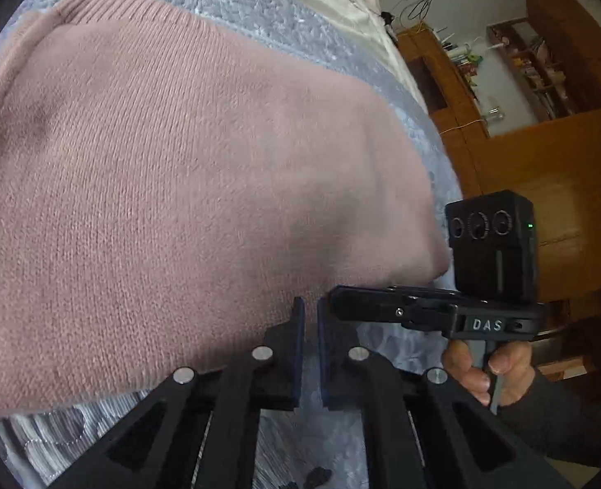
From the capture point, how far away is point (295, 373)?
0.075 m

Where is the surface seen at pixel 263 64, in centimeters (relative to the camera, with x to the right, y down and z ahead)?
(-3.1, -14.2, 16.1)

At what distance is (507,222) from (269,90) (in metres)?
0.199

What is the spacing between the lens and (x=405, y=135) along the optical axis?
32.2 centimetres

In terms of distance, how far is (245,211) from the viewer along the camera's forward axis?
127 millimetres

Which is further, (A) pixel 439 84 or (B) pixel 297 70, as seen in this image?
(A) pixel 439 84

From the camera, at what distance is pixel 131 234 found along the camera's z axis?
0.088 m

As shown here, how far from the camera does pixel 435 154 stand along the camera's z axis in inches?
20.93

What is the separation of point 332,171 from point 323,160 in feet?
0.037

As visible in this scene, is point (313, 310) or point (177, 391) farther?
point (313, 310)

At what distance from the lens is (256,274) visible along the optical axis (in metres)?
0.125

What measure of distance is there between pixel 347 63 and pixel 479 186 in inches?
58.94

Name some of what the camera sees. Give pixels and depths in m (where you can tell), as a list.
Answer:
- cabinet [535,138]
- folded pink knit sweater [186,179]: 0.108 m
- grey quilted bedspread [293,23]

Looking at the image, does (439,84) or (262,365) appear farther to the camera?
(439,84)

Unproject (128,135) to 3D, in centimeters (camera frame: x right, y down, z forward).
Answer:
(-8.1, -5.0, 9.0)

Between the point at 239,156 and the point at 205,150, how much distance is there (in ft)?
0.067

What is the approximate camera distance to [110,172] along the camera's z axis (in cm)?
8.4

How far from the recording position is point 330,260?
0.164 metres
